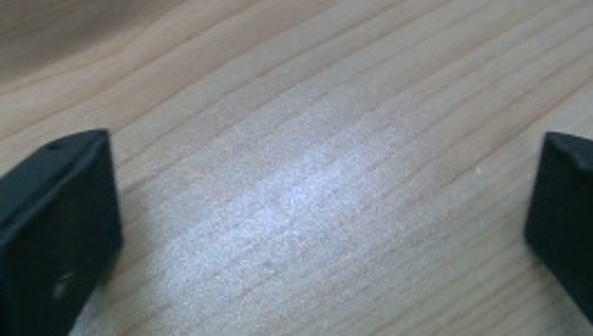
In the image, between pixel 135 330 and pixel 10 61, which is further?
pixel 10 61

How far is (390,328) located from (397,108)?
0.049 m

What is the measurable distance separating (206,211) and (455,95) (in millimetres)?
64

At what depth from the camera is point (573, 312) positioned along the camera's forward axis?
97mm

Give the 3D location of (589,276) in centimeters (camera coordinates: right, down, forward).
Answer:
(4.6, 1.7, 7.6)

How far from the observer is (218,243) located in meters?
0.100

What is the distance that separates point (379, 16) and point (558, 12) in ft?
0.156

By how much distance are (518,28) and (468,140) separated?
0.037 metres

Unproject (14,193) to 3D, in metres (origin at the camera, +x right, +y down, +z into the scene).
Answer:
(-0.039, 0.004, 0.067)

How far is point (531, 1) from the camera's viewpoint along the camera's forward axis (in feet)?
0.421

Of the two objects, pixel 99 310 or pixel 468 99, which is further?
pixel 468 99

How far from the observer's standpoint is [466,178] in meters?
0.107

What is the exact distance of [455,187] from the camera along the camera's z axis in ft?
0.350

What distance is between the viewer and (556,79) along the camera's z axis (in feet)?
0.388

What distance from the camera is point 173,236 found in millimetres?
101

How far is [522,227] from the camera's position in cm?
10.3

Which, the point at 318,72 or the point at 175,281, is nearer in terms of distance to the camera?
the point at 175,281

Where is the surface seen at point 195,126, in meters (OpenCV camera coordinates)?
(-0.023, -0.009, 0.111)

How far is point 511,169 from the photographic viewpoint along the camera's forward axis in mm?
109

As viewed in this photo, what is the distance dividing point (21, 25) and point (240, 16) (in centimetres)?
5.5

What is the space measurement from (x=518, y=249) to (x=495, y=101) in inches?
1.41
